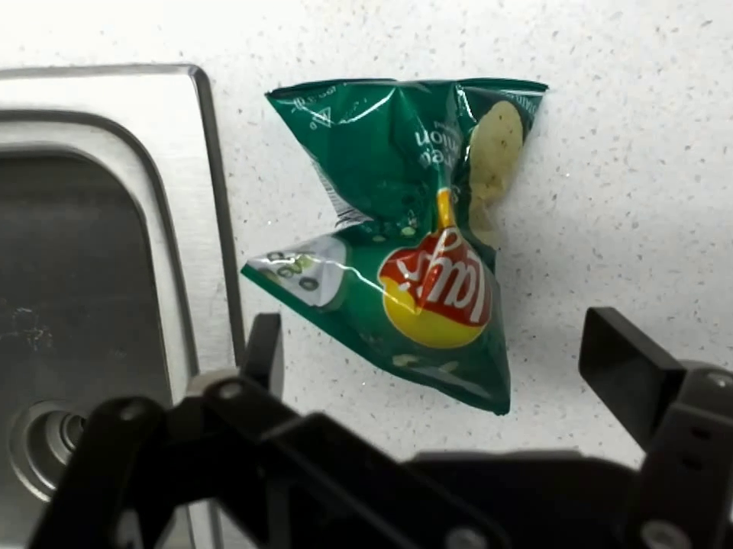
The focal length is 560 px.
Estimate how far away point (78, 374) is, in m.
0.50
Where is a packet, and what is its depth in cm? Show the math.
Location: (383, 175)
Edges: (372, 364), (406, 81)
Size in pixels = √((406 - 372)² + (364 - 81)²) = 285 px
Real size ≈ 10.8 cm
Distance from the camera = focal length · real size / size in pixels = 560 · 10.8 / 285 = 21.2 cm
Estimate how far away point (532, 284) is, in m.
0.29
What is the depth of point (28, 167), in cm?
44.0
